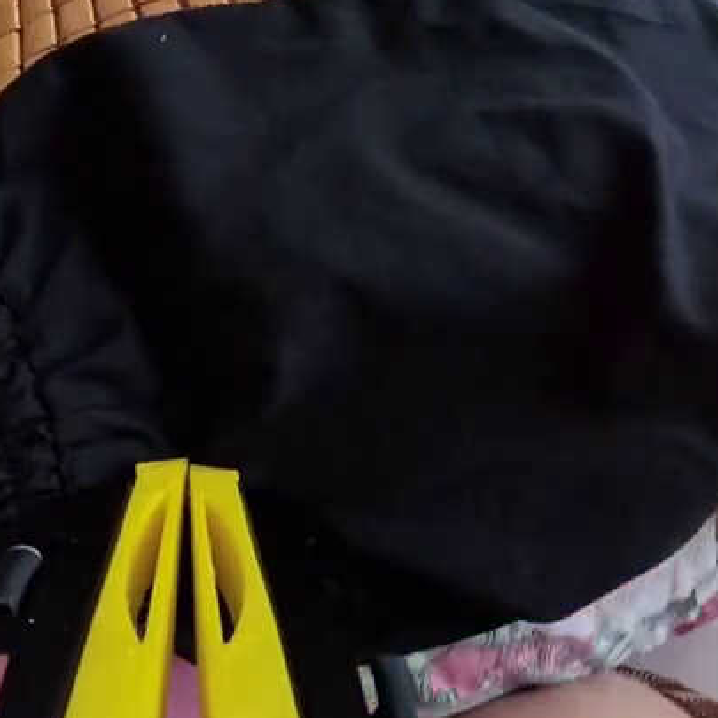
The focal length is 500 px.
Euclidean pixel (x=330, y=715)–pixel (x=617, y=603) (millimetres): 175
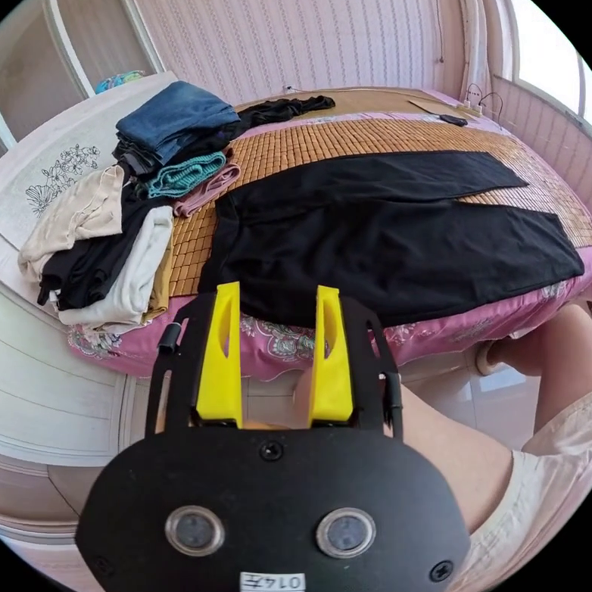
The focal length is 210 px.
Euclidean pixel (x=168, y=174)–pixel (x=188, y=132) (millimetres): 121
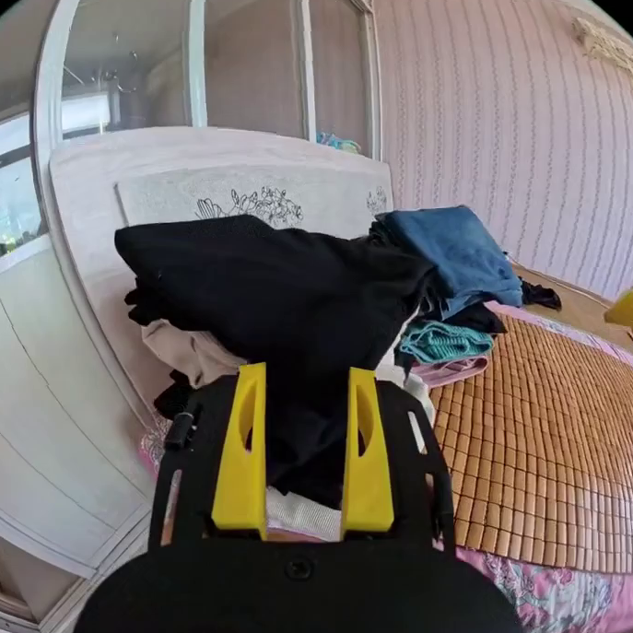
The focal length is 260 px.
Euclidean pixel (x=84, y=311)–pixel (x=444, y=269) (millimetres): 641
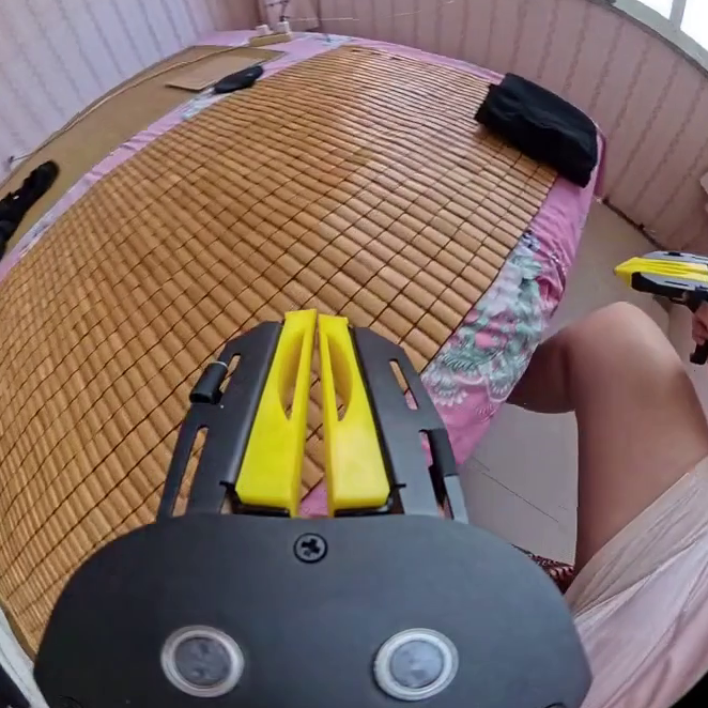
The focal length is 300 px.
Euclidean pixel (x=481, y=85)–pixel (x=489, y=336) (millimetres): 749
